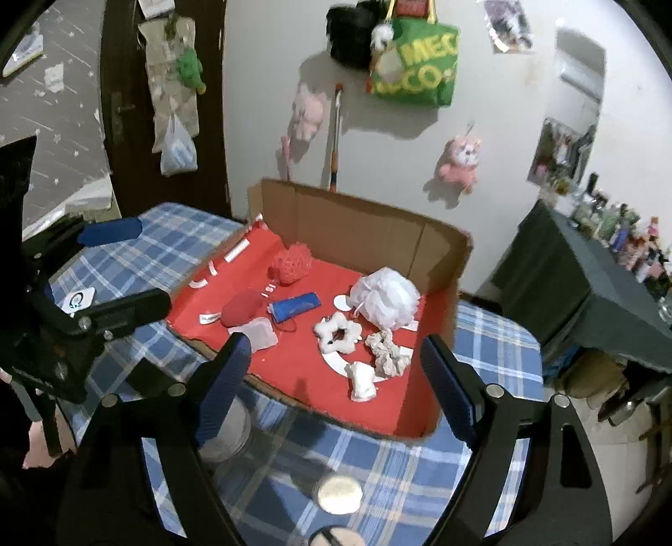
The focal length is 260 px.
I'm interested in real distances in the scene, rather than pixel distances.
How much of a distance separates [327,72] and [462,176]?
31.57 inches

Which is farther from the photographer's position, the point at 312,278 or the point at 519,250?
the point at 519,250

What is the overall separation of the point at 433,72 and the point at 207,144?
132.6cm

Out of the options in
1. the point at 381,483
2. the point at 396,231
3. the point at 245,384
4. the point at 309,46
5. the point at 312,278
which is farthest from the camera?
the point at 309,46

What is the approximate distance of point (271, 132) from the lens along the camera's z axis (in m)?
1.318

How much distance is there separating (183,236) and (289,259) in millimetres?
297

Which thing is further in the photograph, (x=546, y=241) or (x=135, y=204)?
(x=135, y=204)

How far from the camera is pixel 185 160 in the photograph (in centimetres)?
107.2

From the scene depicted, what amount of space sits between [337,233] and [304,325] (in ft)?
0.525

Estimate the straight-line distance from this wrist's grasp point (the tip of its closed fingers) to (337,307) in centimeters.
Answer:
26.4

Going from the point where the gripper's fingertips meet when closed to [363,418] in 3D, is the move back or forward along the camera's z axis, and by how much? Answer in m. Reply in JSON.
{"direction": "forward", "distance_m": 0.133}

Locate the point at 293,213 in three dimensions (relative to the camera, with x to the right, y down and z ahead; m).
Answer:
(-0.070, -0.094, 0.436)

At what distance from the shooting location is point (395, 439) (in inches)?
8.62

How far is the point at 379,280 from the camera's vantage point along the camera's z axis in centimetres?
35.7

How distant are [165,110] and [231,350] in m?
1.410

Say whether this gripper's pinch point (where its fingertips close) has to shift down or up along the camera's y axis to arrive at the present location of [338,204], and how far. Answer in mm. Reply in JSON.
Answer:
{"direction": "up", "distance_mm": 134}

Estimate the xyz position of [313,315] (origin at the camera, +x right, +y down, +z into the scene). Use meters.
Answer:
(-0.029, 0.069, 0.376)

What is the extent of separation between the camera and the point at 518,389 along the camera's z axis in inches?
11.14

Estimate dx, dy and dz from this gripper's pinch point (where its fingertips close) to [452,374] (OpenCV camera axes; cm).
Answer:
(4.3, 0.3, -4.5)

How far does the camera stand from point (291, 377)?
0.296 m

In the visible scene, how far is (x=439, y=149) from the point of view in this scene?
40.29 inches

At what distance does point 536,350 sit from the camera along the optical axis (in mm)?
337

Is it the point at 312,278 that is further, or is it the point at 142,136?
the point at 142,136

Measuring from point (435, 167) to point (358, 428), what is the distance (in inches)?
45.40

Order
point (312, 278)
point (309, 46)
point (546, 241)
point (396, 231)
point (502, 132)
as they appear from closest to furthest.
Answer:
point (396, 231) → point (312, 278) → point (546, 241) → point (502, 132) → point (309, 46)

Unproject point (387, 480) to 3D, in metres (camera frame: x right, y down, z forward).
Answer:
(0.058, 0.229, 0.206)

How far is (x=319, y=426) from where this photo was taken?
255 millimetres
